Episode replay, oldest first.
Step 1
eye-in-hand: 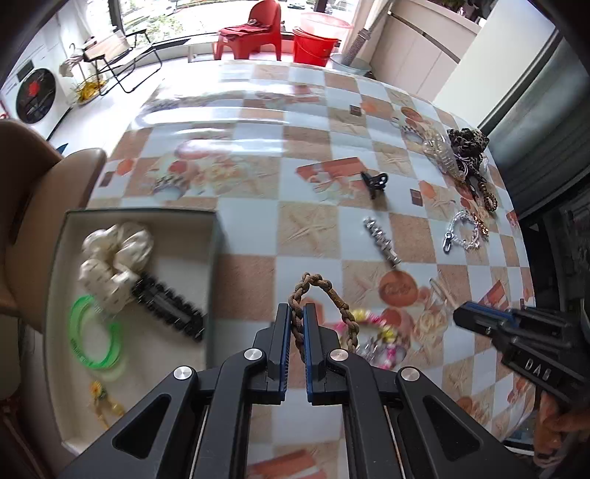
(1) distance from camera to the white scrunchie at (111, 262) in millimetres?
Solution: Estimated at 164 millimeters.
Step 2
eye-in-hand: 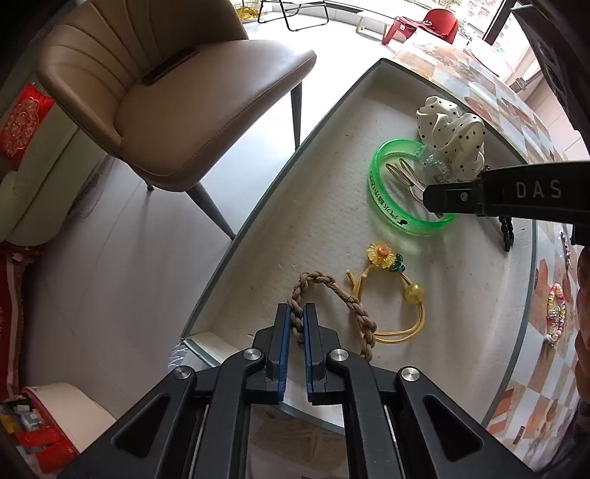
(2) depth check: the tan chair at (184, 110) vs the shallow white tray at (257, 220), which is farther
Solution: The tan chair is the more distant one.
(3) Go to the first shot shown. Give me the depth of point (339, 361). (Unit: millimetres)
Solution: Estimated at 79 millimeters.
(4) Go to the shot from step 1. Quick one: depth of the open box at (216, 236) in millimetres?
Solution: It's 189 millimeters away.
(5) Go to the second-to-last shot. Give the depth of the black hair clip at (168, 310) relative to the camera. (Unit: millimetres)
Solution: Estimated at 171 millimeters.
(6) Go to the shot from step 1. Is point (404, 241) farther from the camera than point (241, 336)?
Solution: yes
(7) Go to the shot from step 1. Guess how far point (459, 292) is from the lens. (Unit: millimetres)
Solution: Approximately 241 millimeters.
